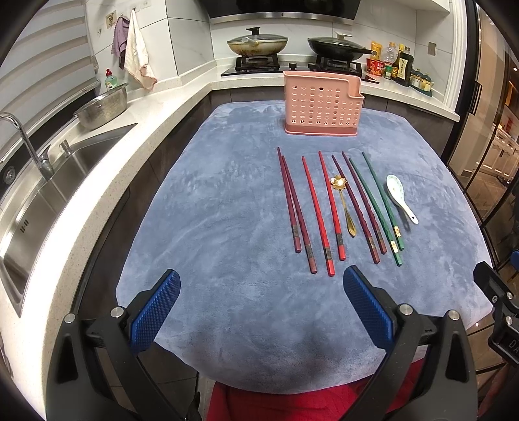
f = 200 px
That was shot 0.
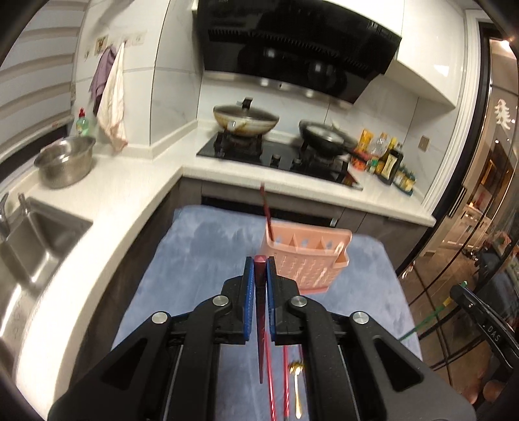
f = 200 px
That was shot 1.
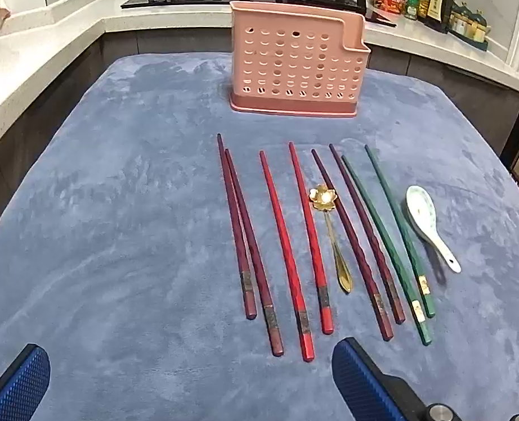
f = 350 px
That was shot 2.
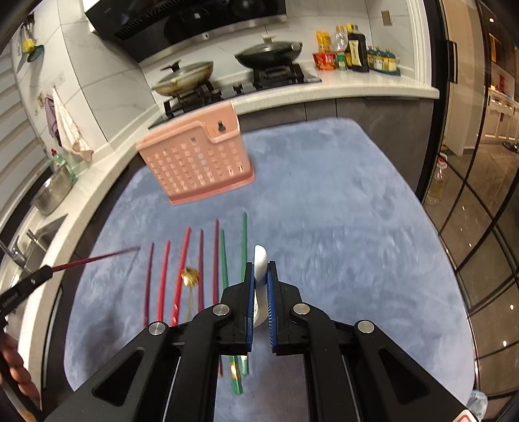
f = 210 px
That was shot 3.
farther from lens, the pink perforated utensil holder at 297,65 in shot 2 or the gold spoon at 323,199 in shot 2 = The pink perforated utensil holder.
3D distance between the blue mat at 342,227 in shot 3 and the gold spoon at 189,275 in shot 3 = 225 mm.
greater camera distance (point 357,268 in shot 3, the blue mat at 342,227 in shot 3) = The blue mat at 342,227 in shot 3.
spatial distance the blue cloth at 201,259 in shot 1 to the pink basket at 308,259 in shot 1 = 248 mm.
